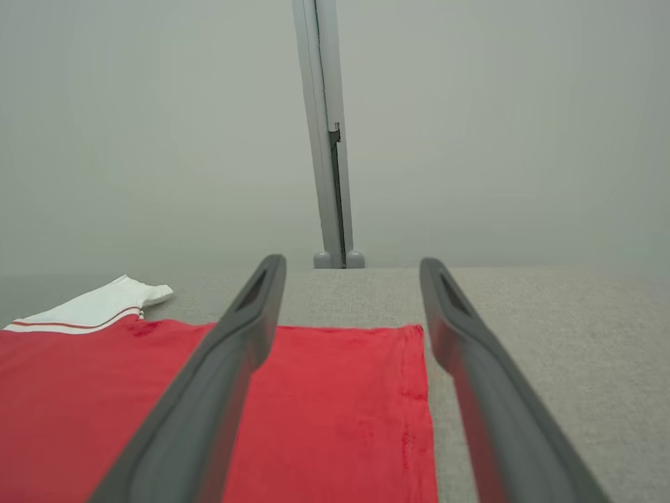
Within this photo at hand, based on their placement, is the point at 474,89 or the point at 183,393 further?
the point at 474,89

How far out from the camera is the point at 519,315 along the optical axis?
310 millimetres

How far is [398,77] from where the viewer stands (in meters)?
0.55

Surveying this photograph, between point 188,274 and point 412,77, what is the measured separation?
1.499ft

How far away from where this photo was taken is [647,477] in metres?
0.17

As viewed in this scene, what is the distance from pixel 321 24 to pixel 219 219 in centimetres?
41.7

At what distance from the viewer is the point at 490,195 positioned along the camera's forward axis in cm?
61.4

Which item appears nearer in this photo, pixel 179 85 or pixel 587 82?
pixel 587 82

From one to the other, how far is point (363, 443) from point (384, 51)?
553 millimetres

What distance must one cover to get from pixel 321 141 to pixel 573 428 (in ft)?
1.82

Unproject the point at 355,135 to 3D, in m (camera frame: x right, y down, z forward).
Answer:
(0.037, -0.208, 0.610)

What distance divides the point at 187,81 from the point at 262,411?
1.955 ft

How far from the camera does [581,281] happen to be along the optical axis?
35.6cm

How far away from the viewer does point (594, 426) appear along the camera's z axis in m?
0.20

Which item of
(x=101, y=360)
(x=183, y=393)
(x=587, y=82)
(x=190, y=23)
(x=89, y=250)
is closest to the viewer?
(x=183, y=393)

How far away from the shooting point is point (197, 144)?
666 mm

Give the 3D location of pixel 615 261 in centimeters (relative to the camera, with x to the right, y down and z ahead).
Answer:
(54.5, 2.0, 62.2)

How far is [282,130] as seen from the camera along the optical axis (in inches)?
24.61

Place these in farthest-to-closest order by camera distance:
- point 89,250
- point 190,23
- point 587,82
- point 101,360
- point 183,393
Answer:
point 89,250, point 190,23, point 587,82, point 101,360, point 183,393

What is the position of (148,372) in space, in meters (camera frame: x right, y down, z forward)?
(-0.151, 0.098, 0.283)

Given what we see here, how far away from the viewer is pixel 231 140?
65.0 cm

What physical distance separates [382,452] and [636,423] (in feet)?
0.54

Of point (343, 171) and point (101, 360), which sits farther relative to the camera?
point (343, 171)
